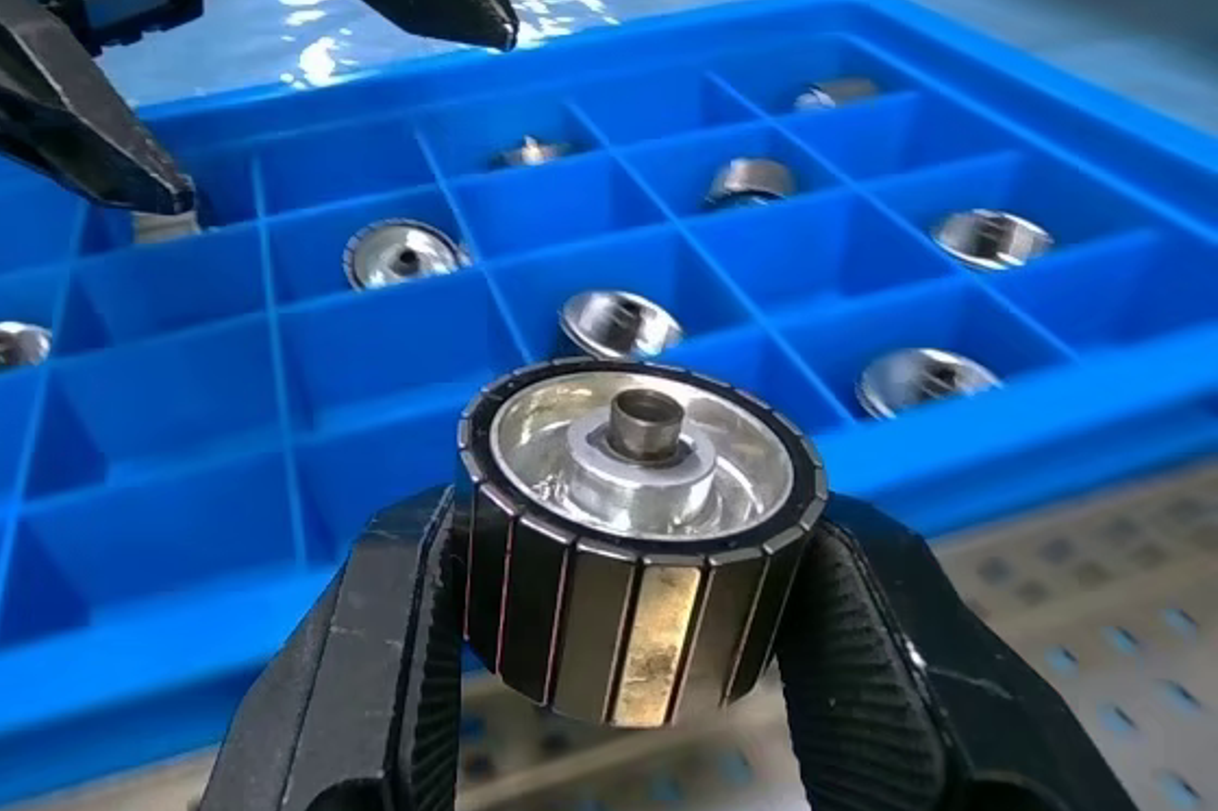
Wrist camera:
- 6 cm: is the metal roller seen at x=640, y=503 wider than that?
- Nope.
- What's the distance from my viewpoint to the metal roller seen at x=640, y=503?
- 8.0 cm.
